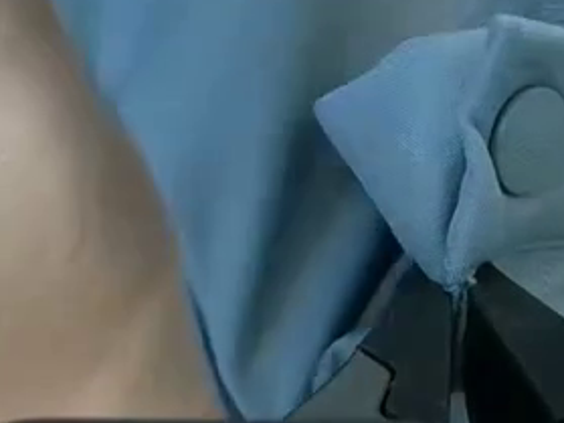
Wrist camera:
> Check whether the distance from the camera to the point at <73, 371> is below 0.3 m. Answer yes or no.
yes
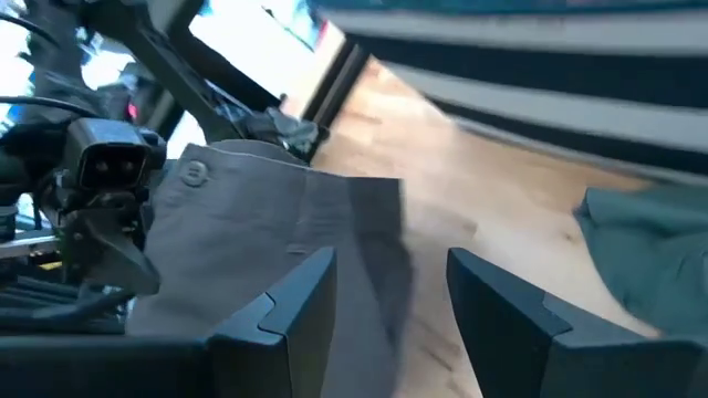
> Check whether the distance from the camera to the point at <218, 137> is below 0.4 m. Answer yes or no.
no
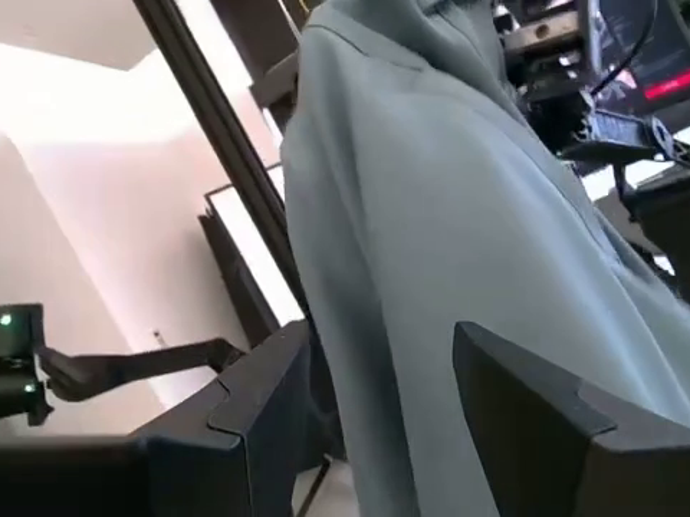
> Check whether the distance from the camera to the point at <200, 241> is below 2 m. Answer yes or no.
no
